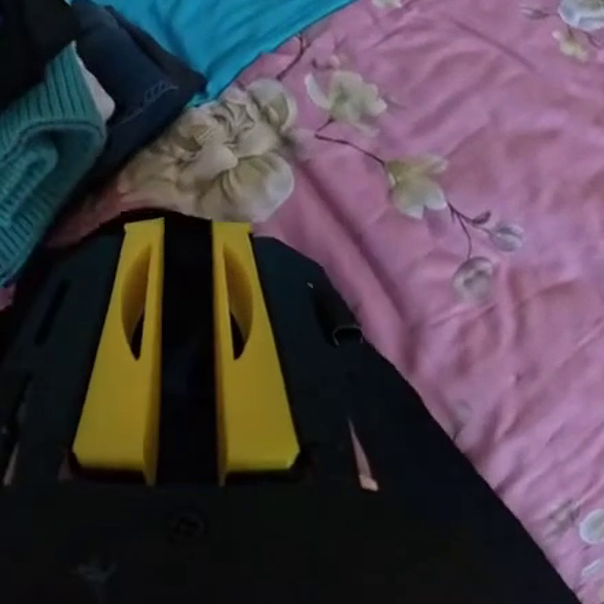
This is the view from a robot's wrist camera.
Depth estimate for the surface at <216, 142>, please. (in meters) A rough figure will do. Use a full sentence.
From the viewpoint of this photo, the surface at <216, 142> is 0.36 meters away.
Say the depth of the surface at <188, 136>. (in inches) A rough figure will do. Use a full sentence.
The camera is separated from the surface at <188, 136> by 14 inches.
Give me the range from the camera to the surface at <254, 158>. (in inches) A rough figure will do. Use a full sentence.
The estimated depth of the surface at <254, 158> from the camera is 14 inches.
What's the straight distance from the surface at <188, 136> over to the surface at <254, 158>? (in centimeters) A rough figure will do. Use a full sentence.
The Euclidean distance from the surface at <188, 136> to the surface at <254, 158> measures 8 centimeters.
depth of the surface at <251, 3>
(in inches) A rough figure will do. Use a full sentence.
The surface at <251, 3> has a depth from the camera of 15 inches.
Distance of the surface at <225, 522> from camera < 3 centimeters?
No.
